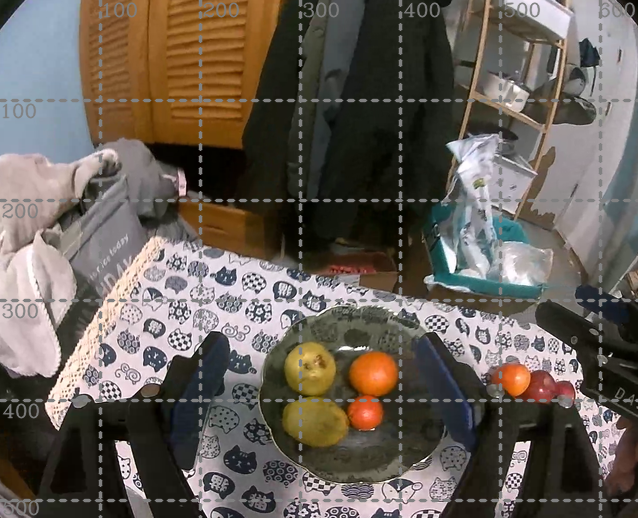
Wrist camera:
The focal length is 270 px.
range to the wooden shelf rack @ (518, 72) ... 64.0 cm.
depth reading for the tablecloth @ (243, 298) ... 41.9 cm.
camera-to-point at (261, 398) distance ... 28.6 cm.
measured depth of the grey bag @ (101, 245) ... 38.2 cm.
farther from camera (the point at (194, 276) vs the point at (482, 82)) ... The point at (482, 82).
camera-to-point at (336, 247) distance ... 90.0 cm.
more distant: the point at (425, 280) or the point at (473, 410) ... The point at (425, 280).
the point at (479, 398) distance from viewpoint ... 6.8 cm.
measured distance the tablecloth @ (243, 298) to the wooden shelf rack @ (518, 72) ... 120.2 cm.
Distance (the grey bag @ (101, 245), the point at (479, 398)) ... 55.3 cm.
